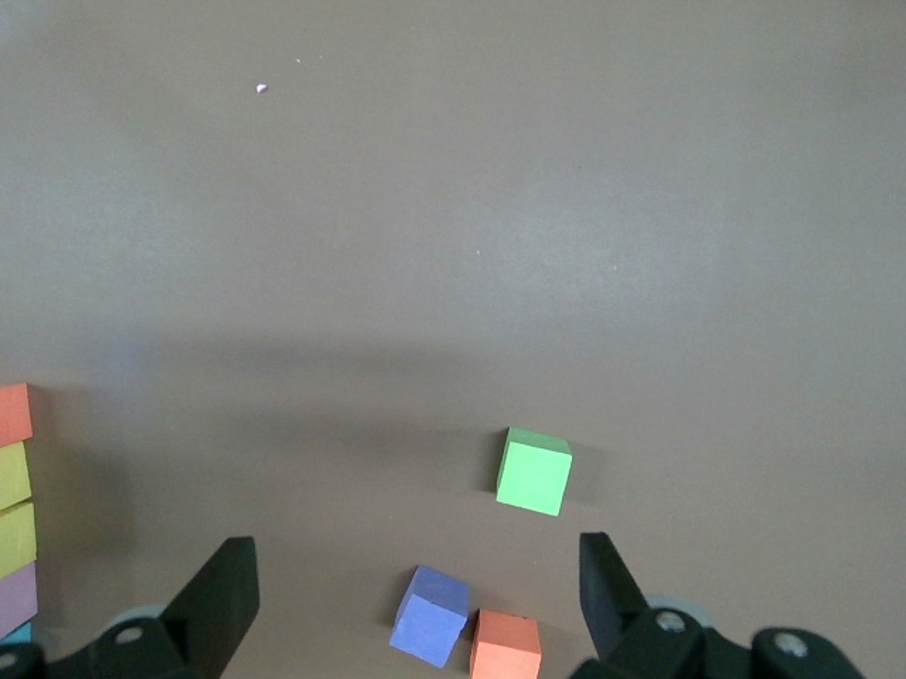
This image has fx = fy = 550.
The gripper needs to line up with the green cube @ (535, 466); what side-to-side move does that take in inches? right 3.5 inches
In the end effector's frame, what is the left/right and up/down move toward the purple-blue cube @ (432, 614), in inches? left 0.3 inches, then down 9.6 inches
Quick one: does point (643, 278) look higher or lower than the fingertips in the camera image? higher
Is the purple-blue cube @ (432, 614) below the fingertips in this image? yes
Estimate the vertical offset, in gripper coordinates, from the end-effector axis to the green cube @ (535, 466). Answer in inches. down 3.8 inches
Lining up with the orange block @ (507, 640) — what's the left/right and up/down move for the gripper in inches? right 2.6 inches, then down 11.0 inches
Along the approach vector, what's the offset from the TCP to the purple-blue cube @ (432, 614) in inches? 13.2 inches
